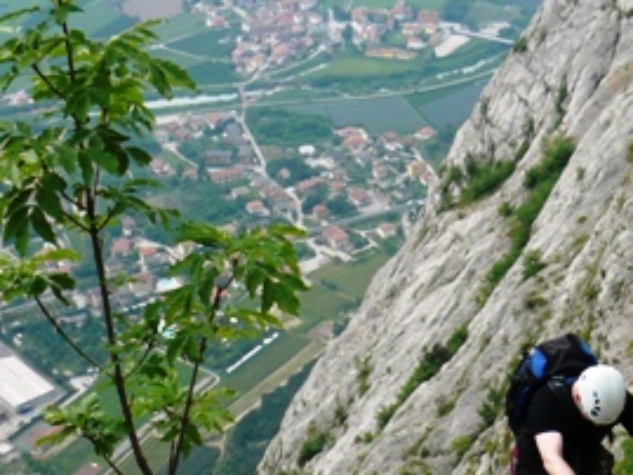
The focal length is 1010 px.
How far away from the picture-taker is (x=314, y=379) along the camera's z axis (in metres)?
45.8

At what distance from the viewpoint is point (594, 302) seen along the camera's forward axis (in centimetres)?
2288

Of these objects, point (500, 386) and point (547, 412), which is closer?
point (547, 412)

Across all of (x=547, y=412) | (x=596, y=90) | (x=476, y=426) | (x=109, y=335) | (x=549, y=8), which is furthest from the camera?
(x=549, y=8)

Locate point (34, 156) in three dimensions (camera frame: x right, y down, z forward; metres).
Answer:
(-1.13, -0.32, 4.12)

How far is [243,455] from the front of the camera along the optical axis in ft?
214

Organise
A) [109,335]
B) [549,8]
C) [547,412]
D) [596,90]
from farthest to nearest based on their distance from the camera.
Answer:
[549,8] → [596,90] → [547,412] → [109,335]

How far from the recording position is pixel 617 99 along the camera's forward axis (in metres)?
34.7

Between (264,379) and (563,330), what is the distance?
56.1 m

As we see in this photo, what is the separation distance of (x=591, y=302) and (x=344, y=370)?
19.7 meters

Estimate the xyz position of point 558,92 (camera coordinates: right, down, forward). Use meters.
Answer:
(10.27, -6.05, 42.98)

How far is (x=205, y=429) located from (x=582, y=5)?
43913mm

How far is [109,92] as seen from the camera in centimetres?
417

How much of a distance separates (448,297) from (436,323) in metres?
1.48

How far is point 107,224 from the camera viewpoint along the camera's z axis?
4.49 m

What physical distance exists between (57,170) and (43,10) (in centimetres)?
68

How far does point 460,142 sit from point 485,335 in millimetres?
24596

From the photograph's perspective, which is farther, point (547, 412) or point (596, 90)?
point (596, 90)

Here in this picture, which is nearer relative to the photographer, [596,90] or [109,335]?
[109,335]

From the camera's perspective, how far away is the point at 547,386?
28.6 ft

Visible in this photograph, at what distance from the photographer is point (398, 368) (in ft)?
110

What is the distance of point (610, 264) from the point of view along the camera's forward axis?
22.8 m

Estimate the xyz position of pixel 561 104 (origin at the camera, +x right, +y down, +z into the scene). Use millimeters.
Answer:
(10214, -5476, 42305)
